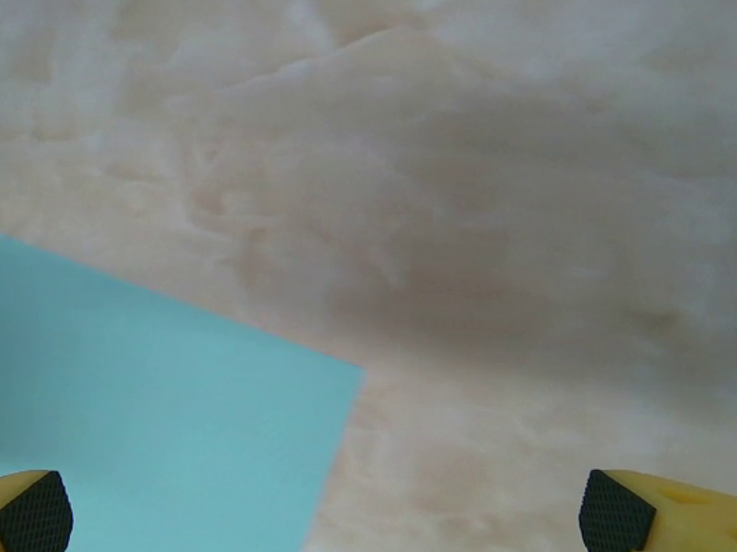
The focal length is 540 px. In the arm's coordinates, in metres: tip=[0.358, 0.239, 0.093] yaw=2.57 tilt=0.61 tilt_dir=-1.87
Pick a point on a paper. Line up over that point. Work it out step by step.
Paper: at (191, 426)
Where the gripper would land: (373, 438)
Gap right in the image ≈ -0.064 m
Gap up in the image ≈ 0.003 m
Image right, in the arm's axes = (cos(yaw), sin(yaw)) = (cos(2.57), sin(2.57)) = (-0.841, 0.541)
Image up, in the arm's axes = (-sin(yaw), cos(yaw)) = (-0.541, -0.841)
Move = gap right × image right + gap up × image up = -0.064 × (-0.841, 0.541) + 0.003 × (-0.541, -0.841) = (0.052, -0.037) m
New position = tip + move = (0.358, 0.239) + (0.052, -0.037) = (0.410, 0.202) m
Distance to move = √(0.052² + (-0.037)²) = 0.064 m
Already lined up (within 0.02 m)? 0.064 ≥ 0.02, so no
